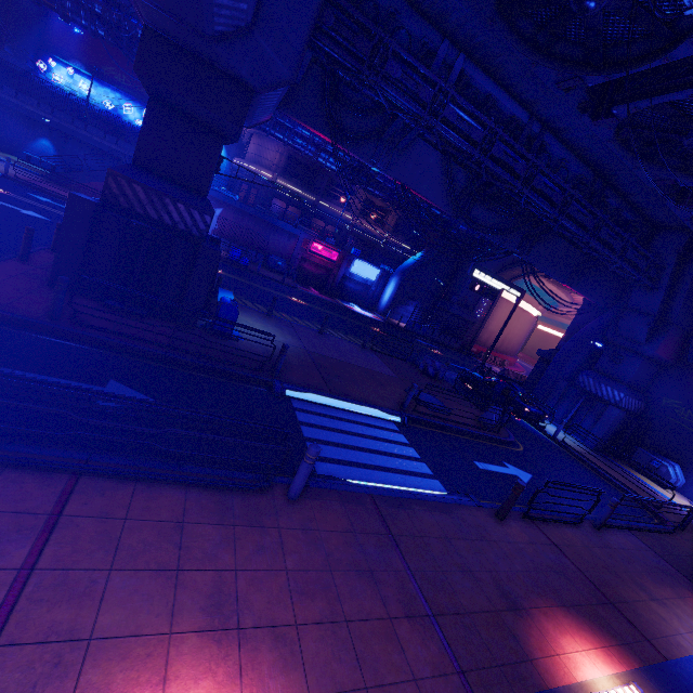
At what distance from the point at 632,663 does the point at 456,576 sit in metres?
3.29

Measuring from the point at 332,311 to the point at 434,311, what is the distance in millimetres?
15796

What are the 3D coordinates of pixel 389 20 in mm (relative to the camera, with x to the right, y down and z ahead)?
(1480, -11299, 11992)

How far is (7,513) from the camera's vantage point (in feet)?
13.0

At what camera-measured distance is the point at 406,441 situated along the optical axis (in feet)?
35.7

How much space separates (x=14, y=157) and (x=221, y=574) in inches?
1670

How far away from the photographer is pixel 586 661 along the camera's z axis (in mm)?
5539

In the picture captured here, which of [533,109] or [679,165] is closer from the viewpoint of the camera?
[679,165]

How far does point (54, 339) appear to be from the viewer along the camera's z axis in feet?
25.9

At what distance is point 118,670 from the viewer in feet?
10.3

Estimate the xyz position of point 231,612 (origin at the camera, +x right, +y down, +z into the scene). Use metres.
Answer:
(-1.33, 3.06, 3.99)

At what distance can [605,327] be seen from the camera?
23.0m

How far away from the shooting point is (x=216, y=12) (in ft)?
23.6

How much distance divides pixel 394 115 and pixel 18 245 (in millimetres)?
15031

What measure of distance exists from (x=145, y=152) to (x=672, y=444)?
96.5ft

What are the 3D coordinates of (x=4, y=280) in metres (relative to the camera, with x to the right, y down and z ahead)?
(-8.89, -1.70, 9.02)

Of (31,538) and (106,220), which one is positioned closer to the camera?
(31,538)

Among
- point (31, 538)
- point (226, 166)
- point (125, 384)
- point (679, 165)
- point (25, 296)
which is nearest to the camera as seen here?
point (31, 538)

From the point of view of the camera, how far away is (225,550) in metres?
4.66

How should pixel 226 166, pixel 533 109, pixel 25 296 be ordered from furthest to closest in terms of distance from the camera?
pixel 226 166, pixel 533 109, pixel 25 296

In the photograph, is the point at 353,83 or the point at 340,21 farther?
the point at 353,83

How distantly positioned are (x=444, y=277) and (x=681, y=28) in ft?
107

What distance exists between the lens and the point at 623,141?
40.6 ft
